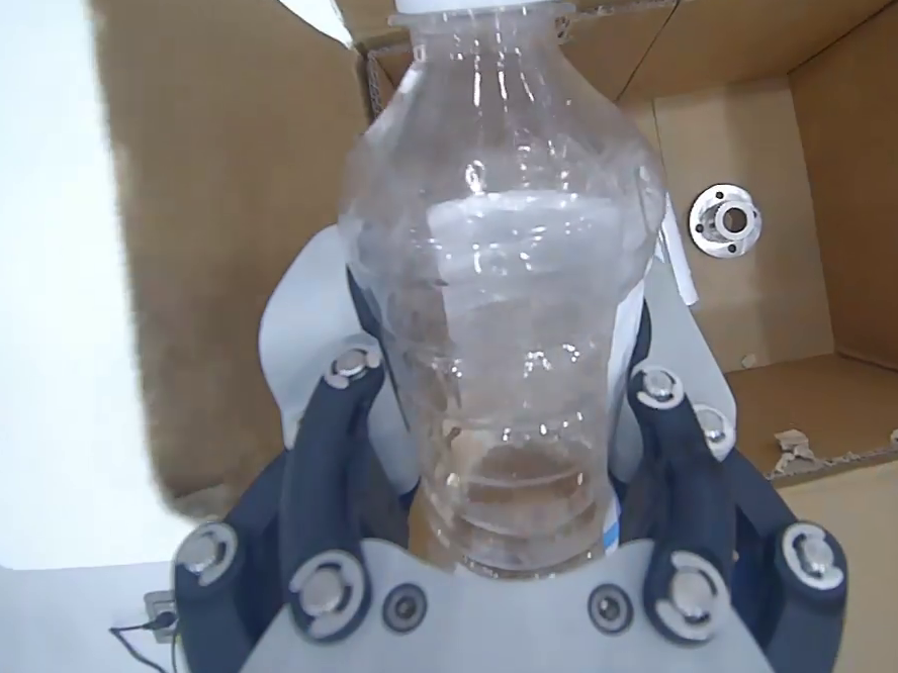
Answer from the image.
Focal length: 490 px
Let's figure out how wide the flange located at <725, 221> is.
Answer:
5.8 cm
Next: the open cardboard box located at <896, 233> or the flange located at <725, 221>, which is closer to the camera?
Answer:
the open cardboard box
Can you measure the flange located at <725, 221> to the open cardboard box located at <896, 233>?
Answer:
11.0 cm
